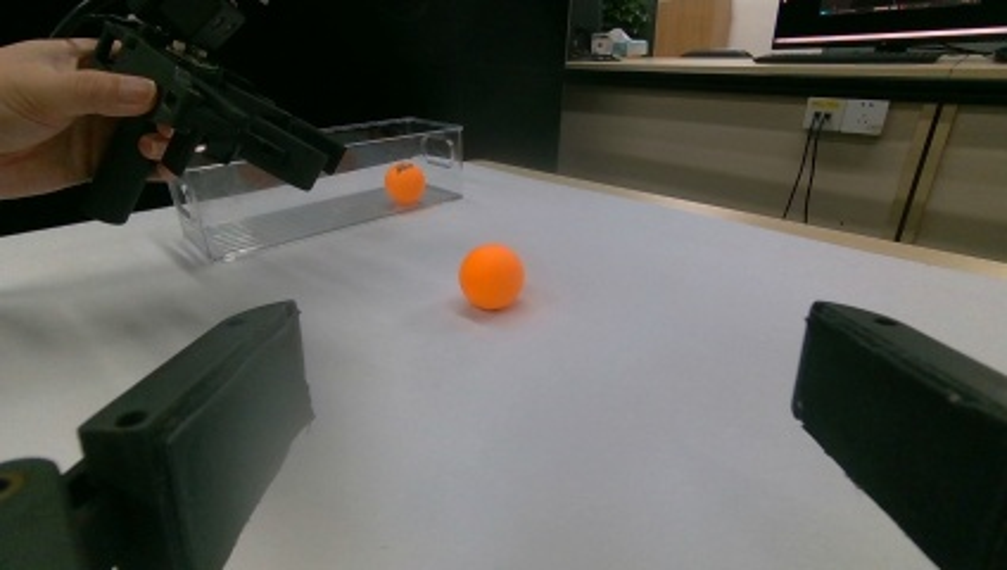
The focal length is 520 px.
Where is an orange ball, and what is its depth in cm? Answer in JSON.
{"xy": [490, 271], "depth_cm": 29.6}
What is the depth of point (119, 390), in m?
0.249
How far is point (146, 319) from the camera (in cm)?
31.4
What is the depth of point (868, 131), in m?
1.240
